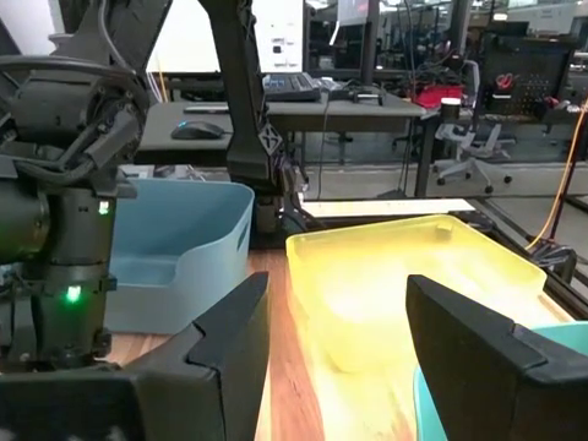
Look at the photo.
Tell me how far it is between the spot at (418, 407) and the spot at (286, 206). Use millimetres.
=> 453 millimetres
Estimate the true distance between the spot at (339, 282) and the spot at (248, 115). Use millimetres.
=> 249 millimetres
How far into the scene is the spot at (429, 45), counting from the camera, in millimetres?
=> 3345 millimetres
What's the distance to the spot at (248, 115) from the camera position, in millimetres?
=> 512 millimetres
